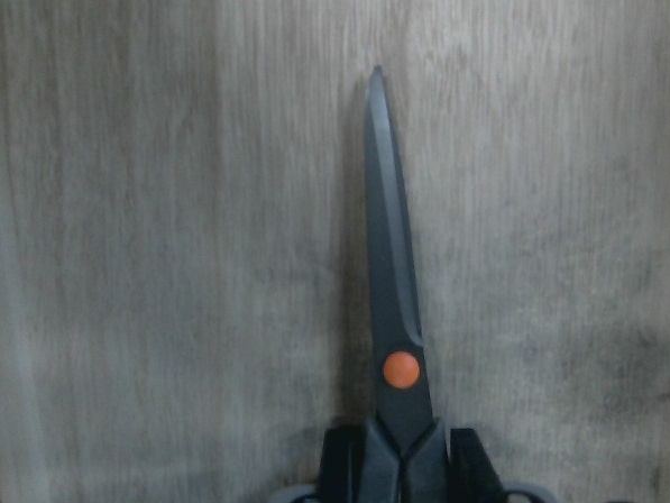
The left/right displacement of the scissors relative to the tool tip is 0.4 cm to the left.
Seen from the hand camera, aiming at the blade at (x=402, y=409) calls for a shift up.
